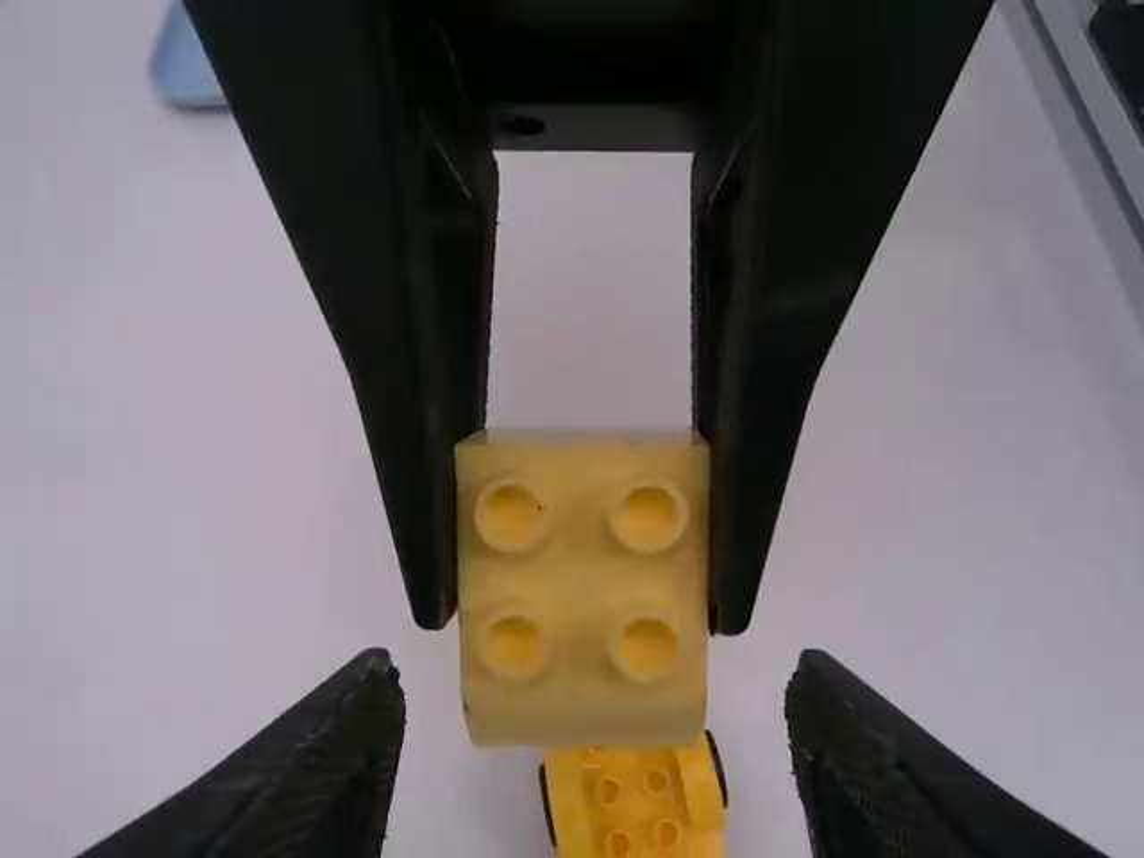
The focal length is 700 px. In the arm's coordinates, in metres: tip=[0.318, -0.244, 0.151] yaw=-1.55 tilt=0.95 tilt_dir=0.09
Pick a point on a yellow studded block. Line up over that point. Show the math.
Yellow studded block: pixel (585, 599)
Where the gripper would land: (591, 689)
Gap right in the image ~ 0.001 m
Gap up in the image ~ 0.008 m
Image right, in the arm's axes = (cos(yaw), sin(yaw)) = (cos(-1.55), sin(-1.55)) = (0.021, -1.000)
Image up, in the arm's axes = (-sin(yaw), cos(yaw)) = (1.000, 0.021)
Move = gap right * image right + gap up * image up = 0.001 * (0.021, -1.000) + 0.008 * (1.000, 0.021) = (0.008, -0.001) m
Goal = tip + move = (0.318, -0.244) + (0.008, -0.001) = (0.326, -0.245) m
Length of the move = sqrt(0.008**2 + (-0.001)**2) = 0.008 m
Lined up before moving (within 0.02 m)? 0.008 < 0.02, so yes
